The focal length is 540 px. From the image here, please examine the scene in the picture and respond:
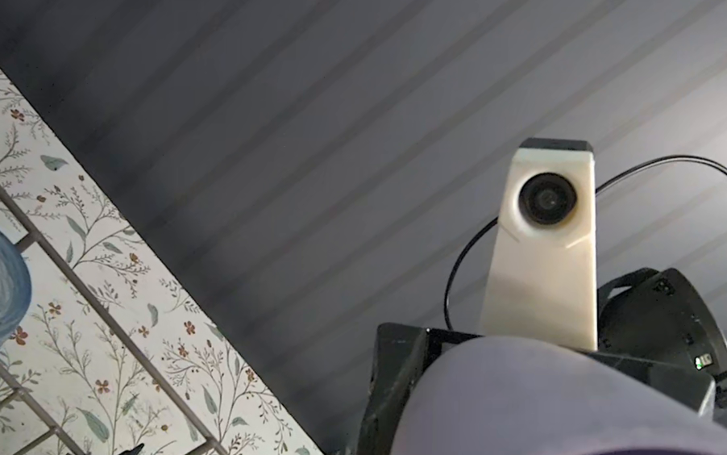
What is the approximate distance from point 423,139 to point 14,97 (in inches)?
17.03

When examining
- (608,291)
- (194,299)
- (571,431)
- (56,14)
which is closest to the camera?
(571,431)

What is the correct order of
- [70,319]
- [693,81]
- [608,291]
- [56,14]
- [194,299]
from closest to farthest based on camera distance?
[608,291], [70,319], [693,81], [56,14], [194,299]

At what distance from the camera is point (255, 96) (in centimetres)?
61.9

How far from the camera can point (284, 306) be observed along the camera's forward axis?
2.286 ft

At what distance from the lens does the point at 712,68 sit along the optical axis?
0.559m

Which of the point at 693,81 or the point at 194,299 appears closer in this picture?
the point at 693,81

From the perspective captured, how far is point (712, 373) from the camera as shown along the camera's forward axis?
25.8cm

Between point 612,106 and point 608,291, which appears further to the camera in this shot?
point 612,106

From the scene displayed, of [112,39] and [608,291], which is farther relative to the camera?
[112,39]

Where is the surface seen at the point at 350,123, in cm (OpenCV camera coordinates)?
(-1.3, -10.7, 61.5)

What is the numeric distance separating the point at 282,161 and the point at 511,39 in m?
0.279

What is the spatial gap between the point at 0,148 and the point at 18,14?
176mm

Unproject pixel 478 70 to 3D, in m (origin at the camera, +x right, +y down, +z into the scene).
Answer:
(0.123, -0.154, 0.584)

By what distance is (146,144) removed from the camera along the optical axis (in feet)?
2.133

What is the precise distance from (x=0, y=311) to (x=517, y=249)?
0.214 metres

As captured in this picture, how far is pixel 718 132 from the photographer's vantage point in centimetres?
57.7

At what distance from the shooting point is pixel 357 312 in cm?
68.8

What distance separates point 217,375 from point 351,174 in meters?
0.263

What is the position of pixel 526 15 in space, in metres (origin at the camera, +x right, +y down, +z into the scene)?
(0.168, -0.200, 0.564)

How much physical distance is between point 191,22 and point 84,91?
15.1 cm

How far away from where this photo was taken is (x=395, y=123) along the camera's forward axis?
61.0 centimetres

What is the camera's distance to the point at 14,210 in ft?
0.949
